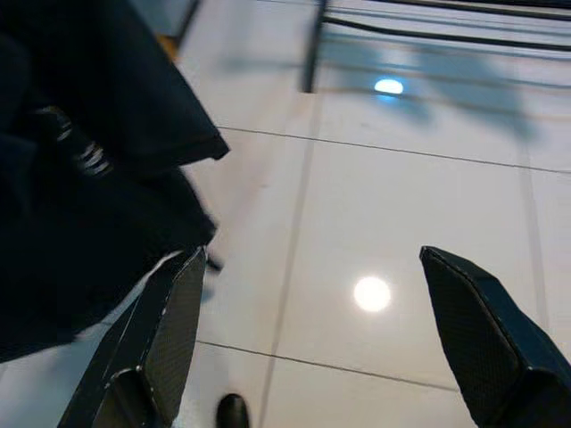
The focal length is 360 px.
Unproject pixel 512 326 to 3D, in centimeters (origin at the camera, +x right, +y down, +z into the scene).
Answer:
(4.6, 2.4, 7.2)

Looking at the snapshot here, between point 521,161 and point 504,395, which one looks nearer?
point 504,395

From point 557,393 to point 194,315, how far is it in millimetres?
81

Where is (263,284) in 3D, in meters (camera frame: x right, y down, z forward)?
(-0.052, 0.171, 0.792)

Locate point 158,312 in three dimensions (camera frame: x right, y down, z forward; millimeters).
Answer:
(-27, 22, 75)

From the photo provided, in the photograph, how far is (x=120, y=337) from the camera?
0.234ft

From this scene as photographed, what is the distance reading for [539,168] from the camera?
34.51 inches

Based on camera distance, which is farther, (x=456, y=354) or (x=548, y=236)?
(x=548, y=236)

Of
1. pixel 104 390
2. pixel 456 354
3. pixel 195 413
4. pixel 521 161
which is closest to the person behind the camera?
pixel 104 390

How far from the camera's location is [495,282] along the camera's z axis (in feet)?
0.275

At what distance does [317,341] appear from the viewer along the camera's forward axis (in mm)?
740

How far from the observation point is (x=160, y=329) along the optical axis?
0.073m

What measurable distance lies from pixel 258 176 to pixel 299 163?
10.9 cm

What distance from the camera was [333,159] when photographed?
0.904m

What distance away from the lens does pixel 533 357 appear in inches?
2.61

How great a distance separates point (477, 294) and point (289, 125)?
89.9 centimetres

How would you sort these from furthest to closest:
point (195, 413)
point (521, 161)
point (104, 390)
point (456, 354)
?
point (521, 161)
point (195, 413)
point (456, 354)
point (104, 390)

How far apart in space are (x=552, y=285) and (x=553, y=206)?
0.195 m

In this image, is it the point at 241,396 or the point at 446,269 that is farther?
the point at 241,396

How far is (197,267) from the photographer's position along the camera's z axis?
0.103 meters

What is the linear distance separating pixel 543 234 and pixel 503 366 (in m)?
0.919

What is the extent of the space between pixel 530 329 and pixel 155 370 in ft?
0.248

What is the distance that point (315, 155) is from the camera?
0.910 meters
